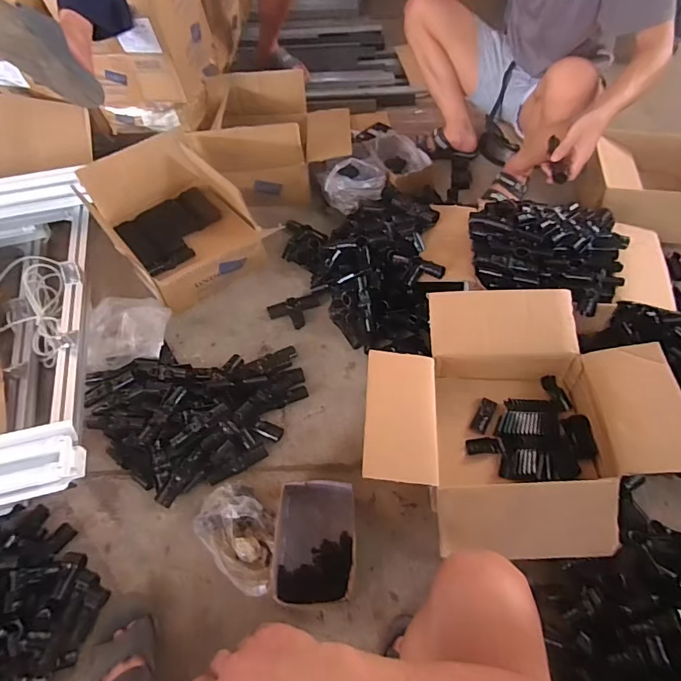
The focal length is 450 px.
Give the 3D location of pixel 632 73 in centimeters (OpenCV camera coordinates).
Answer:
(62.7, -57.5, 96.1)

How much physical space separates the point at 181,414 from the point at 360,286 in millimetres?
491

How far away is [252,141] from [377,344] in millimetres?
656

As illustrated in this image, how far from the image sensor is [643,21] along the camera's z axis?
1011 millimetres

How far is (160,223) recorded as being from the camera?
1187 millimetres

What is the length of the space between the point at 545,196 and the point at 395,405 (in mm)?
948

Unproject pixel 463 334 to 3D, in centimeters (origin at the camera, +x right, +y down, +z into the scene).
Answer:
(26.2, -1.3, 95.2)

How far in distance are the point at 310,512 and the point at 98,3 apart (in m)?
1.218

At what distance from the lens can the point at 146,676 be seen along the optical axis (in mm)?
732

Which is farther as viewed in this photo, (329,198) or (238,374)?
(329,198)

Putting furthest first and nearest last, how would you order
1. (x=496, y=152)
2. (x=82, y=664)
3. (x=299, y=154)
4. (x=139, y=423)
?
(x=496, y=152) → (x=299, y=154) → (x=139, y=423) → (x=82, y=664)

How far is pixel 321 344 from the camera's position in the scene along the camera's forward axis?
1093mm

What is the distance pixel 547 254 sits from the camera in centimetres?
98.3

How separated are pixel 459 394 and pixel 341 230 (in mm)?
550

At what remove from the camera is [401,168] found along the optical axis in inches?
56.27

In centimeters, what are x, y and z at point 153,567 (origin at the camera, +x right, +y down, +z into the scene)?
(-35.4, 43.0, 84.7)

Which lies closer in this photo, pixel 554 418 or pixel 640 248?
pixel 554 418

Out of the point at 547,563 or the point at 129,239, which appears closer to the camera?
the point at 547,563

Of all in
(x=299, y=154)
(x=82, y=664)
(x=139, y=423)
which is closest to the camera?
(x=82, y=664)

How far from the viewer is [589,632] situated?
740mm

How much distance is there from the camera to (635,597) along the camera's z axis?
0.727 meters

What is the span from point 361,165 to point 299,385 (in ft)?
2.261

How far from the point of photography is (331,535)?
865 millimetres
